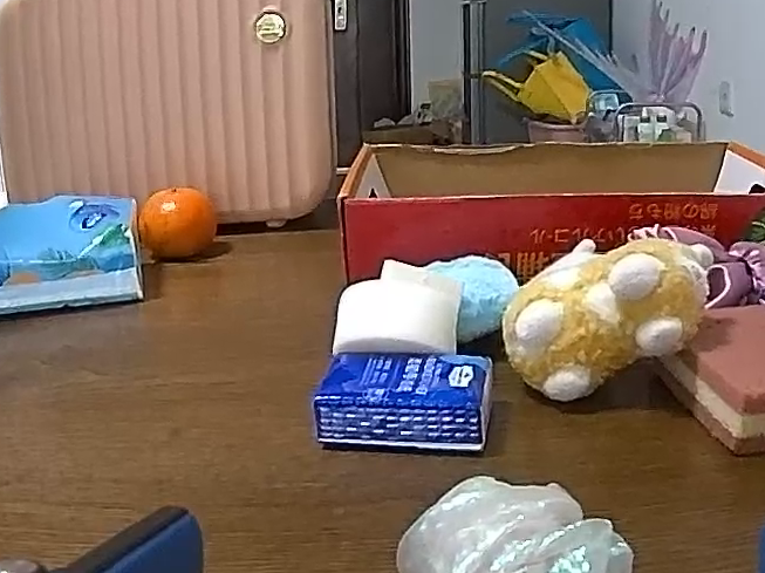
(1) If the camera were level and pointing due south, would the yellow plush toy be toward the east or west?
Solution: west
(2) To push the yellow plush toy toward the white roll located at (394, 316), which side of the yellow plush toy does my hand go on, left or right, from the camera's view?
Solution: right
